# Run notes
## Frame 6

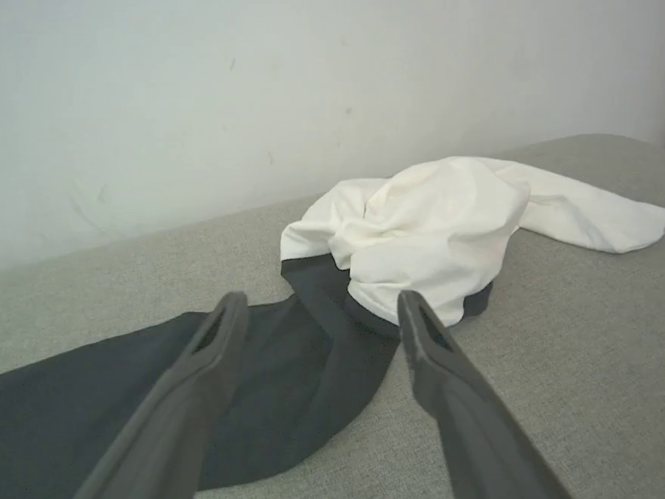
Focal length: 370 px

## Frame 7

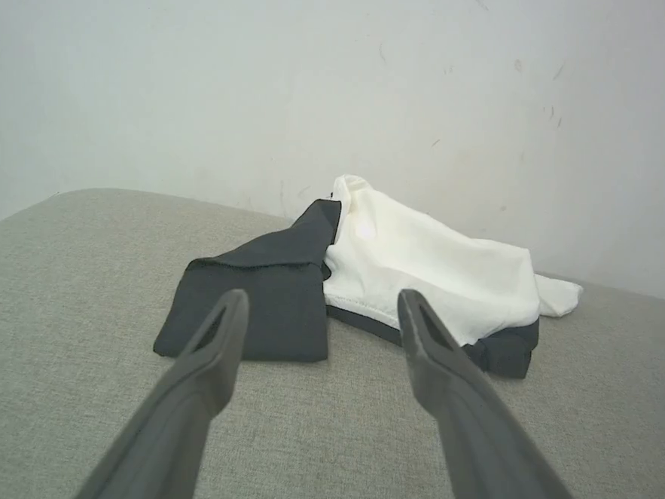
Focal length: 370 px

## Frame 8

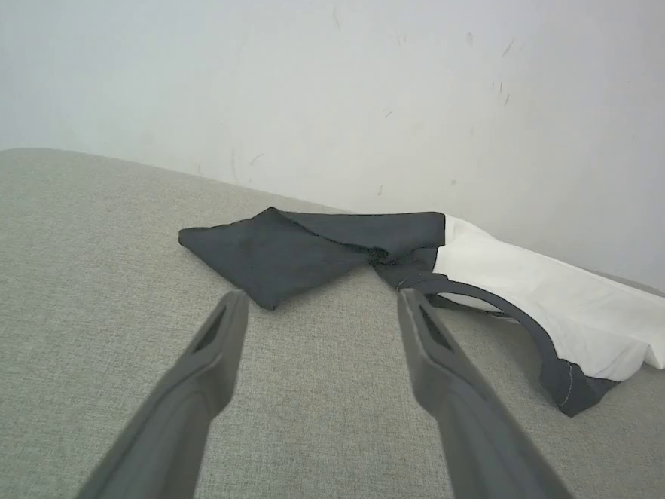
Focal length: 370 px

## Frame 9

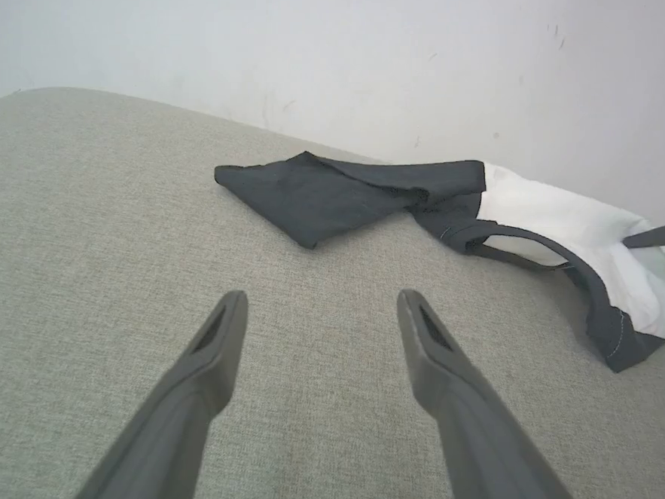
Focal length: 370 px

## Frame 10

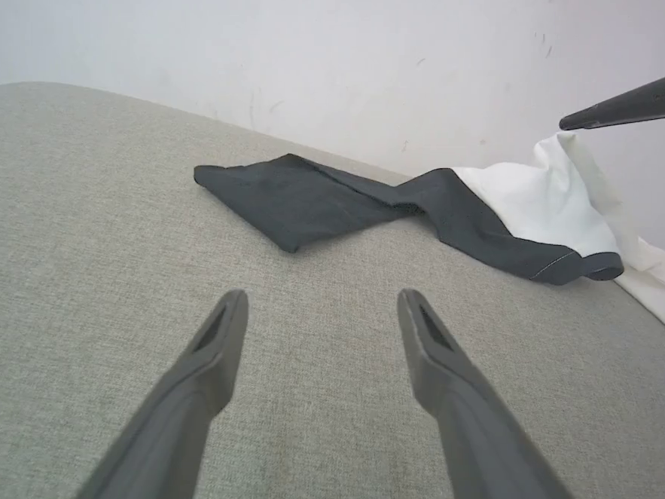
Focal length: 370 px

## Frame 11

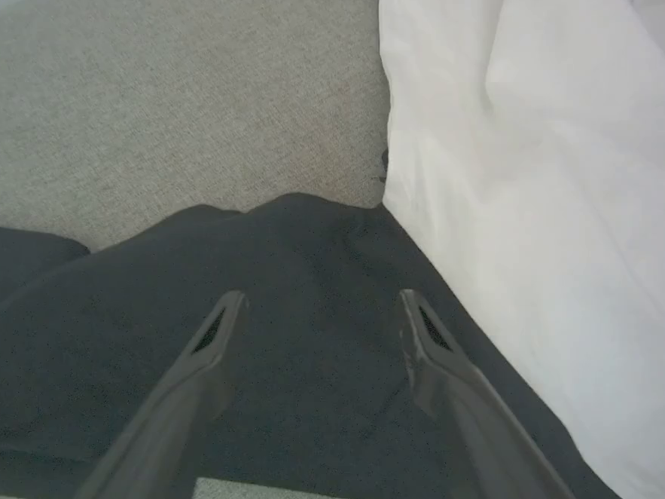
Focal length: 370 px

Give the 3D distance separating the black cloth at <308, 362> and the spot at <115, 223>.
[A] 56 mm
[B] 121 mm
B
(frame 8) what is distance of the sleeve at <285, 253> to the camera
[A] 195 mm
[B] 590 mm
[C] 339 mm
C
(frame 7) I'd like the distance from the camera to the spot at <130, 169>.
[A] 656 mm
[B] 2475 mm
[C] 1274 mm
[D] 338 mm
A
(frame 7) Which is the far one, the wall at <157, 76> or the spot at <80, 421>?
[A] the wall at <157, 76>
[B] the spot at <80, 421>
A
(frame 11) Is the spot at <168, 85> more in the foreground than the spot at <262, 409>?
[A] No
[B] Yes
A
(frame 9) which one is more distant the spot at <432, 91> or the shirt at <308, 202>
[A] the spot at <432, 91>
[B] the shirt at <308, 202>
A
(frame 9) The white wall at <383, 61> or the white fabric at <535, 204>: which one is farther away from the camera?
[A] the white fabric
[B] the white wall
B
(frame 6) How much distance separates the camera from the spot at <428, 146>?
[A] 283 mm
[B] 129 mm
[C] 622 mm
C
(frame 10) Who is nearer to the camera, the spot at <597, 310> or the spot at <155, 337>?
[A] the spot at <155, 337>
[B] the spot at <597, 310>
A
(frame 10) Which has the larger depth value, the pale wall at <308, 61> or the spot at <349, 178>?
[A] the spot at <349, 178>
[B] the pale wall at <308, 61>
B
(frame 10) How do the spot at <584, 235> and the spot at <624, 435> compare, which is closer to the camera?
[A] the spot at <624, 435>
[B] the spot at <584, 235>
A
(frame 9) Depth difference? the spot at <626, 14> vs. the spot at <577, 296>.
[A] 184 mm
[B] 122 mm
A
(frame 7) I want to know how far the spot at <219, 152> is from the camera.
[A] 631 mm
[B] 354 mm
A
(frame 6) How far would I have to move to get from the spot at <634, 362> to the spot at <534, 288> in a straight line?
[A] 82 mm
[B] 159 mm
A
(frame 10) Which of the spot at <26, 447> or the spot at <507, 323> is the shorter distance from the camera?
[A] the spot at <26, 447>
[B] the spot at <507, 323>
A
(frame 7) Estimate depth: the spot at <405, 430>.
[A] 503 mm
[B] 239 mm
B
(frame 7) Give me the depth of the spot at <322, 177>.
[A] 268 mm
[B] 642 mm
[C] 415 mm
B
